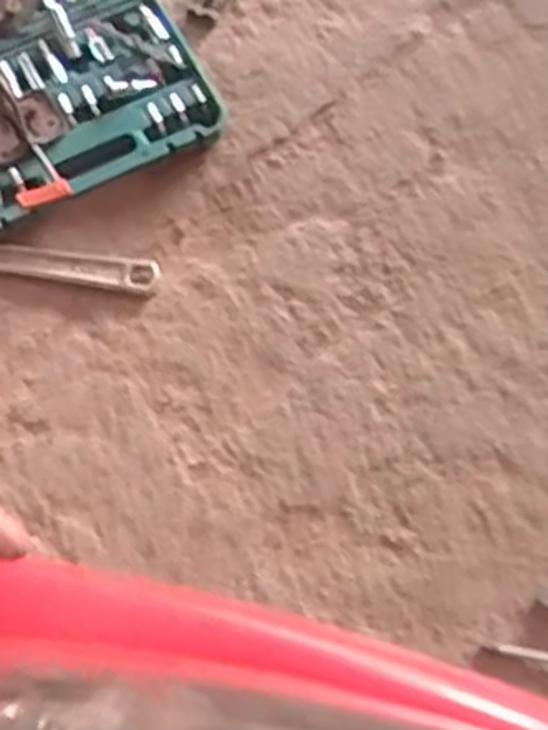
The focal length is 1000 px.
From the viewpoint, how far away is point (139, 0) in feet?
3.413

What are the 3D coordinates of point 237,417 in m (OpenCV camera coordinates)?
(-0.033, 0.048, 0.892)

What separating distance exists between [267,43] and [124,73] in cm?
15.5

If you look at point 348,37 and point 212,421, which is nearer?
point 212,421

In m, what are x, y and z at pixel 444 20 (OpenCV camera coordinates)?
(0.180, -0.364, 1.072)

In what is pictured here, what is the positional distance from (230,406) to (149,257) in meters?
0.173

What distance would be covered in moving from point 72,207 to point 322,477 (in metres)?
0.354

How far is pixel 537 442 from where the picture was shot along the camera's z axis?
886mm

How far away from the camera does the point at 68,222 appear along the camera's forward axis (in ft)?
3.143

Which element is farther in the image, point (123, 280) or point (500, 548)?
point (123, 280)

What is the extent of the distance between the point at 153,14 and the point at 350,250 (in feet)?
1.074

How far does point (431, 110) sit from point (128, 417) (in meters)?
0.442

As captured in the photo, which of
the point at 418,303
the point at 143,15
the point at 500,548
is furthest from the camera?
the point at 143,15

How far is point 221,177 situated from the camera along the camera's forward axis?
985mm

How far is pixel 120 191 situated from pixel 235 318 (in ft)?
0.566

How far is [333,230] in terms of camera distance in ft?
3.170

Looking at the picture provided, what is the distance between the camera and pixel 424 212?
983 mm

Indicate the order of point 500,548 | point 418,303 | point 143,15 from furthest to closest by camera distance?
point 143,15 > point 418,303 > point 500,548

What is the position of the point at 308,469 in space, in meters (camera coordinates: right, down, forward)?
(0.031, 0.092, 0.876)

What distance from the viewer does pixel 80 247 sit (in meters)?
0.953

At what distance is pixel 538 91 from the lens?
105.4cm

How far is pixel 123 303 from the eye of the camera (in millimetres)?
931
